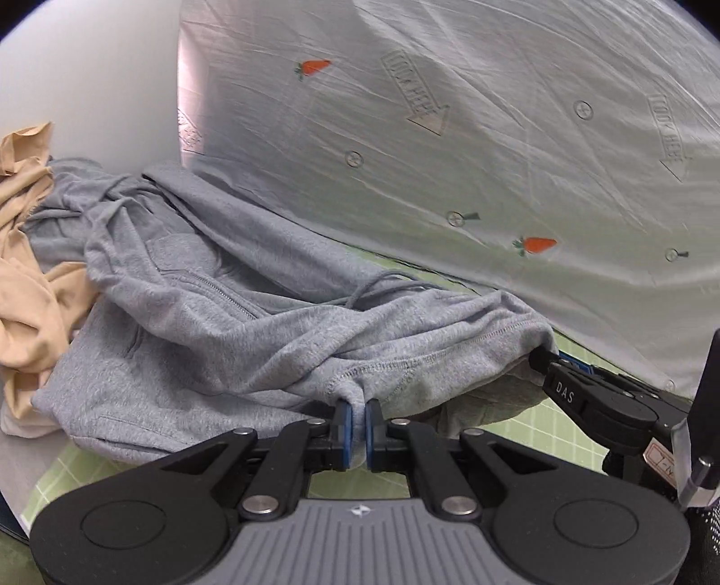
(1) Give the depth of the point at (484, 216) relative to the camera.
[A] 165.0 cm
[B] 72.8 cm
[C] 109.6 cm
[D] 48.3 cm
Solution: [D] 48.3 cm
(2) Is it more than 30 cm from the camera to the point at (636, 242)?
[A] No
[B] Yes
Solution: [B] Yes
(3) camera to the point at (633, 351) distance pls
[A] 109.6 cm
[B] 22.6 cm
[C] 49.8 cm
Solution: [C] 49.8 cm
